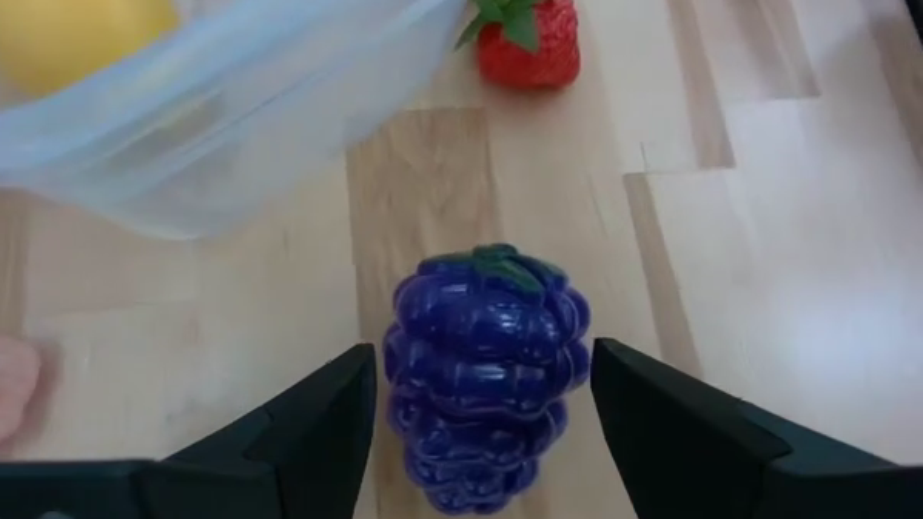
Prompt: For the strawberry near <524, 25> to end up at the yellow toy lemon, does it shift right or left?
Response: left

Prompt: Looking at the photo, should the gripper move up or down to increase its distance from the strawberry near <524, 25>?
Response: down

